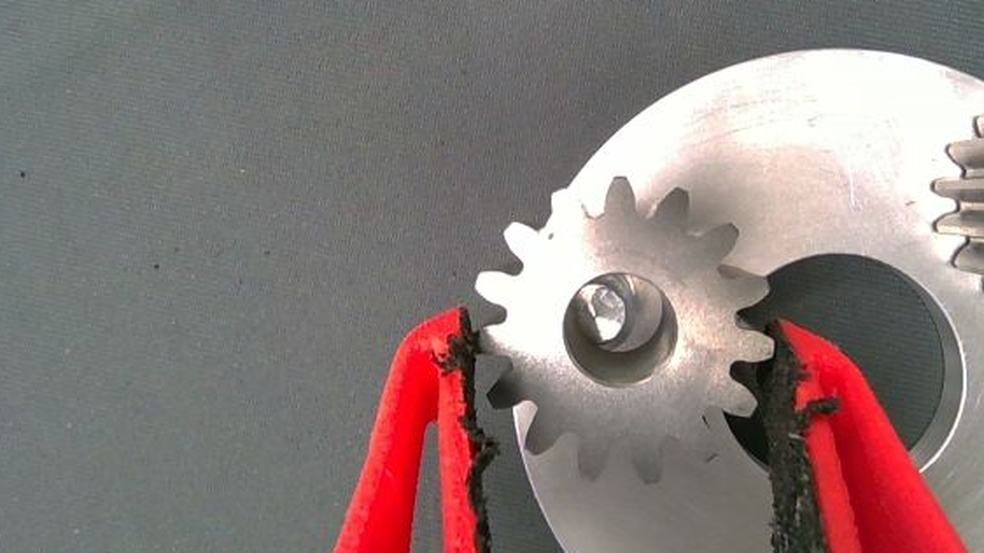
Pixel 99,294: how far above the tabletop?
around 0 mm
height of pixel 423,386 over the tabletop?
around 63 mm
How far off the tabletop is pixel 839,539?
around 79 mm
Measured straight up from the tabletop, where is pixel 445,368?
around 61 mm
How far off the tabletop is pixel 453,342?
around 59 mm
